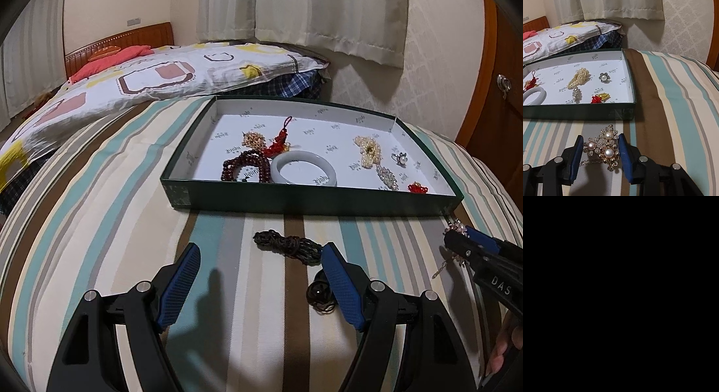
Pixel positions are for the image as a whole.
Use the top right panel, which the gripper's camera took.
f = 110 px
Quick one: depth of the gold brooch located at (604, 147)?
About 0.110 m from the camera.
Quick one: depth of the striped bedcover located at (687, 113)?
About 0.170 m from the camera.
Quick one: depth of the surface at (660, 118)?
About 0.160 m from the camera.
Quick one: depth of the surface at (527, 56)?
About 0.469 m from the camera.
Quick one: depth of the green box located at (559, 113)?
About 0.140 m from the camera.
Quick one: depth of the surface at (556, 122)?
About 0.149 m from the camera.
